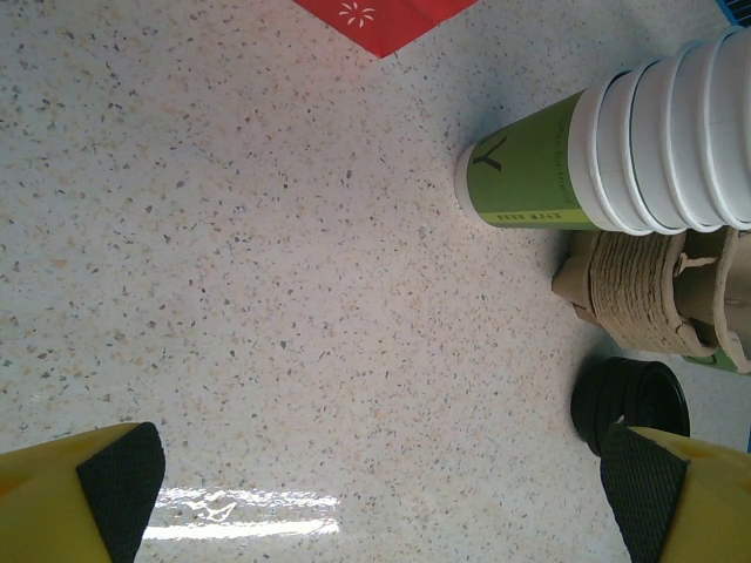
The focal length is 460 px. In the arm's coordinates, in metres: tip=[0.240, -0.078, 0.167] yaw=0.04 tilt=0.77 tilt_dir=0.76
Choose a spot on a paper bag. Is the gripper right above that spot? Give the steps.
Paper bag: pixel (379, 24)
Where the gripper would land: (193, 351)
Offset right in the image ≈ 0.089 m
Offset up in the image ≈ 0.176 m
Image right, in the arm's axes = (cos(yaw), sin(yaw)) = (cos(0.04), sin(0.04)) = (0.999, 0.040)
Image up, in the arm's axes = (-sin(yaw), cos(yaw)) = (-0.040, 0.999)
Move = offset right × image right + offset up × image up = 0.089 × (0.999, 0.040) + 0.176 × (-0.040, 0.999) = (0.082, 0.179) m
New position = tip + move = (0.240, -0.078) + (0.082, 0.179) = (0.322, 0.101) m
Length of the move = √(0.082² + 0.179²) = 0.197 m
Lined up (within 0.02 m)? 0.197 ≥ 0.02, so no
